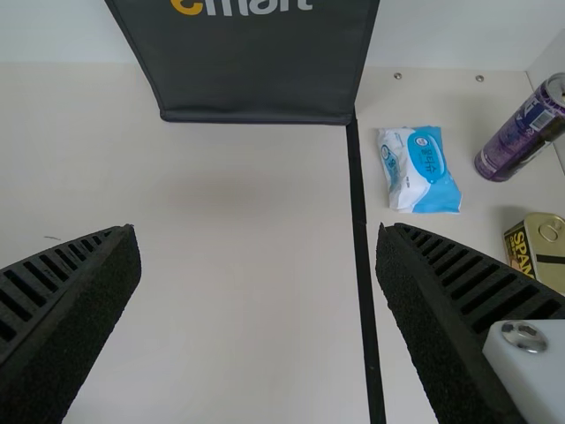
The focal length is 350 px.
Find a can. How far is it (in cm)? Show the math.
Pixel: (536, 124)
Edges: (513, 115), (546, 146)
Span in the image = √((546 - 513)² + (146 - 115)²) = 45 px
Actual span ≈ 5.3 cm
Distance = focal length · actual span / span in the image = 350 · 5.3 / 45 = 41.2 cm
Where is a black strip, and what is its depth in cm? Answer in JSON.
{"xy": [354, 154], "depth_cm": 51.7}
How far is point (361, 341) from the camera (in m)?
0.406
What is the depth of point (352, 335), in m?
0.409
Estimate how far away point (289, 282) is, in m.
0.434
